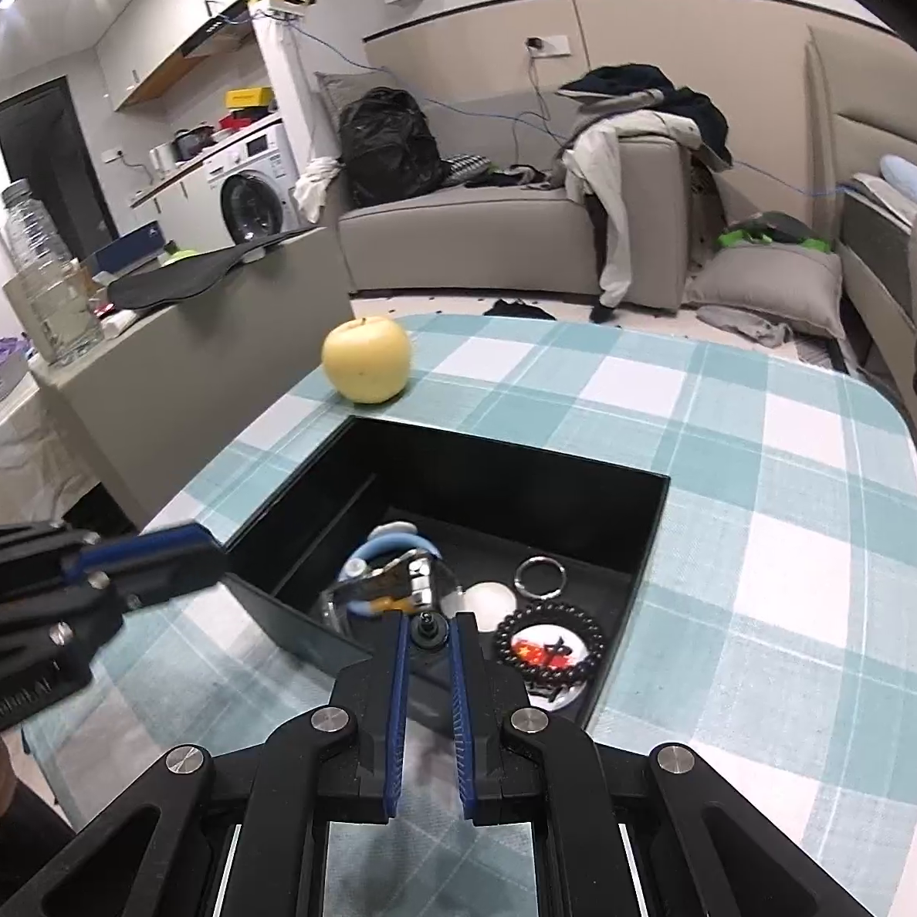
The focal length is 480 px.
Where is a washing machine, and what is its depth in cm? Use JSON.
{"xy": [251, 178], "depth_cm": 165.3}
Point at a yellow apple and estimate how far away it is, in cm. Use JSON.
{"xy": [367, 356], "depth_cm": 36.2}
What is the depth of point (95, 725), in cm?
22.3
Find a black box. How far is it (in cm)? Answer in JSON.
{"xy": [495, 505], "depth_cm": 25.0}
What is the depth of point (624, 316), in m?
1.189
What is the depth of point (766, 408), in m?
0.303
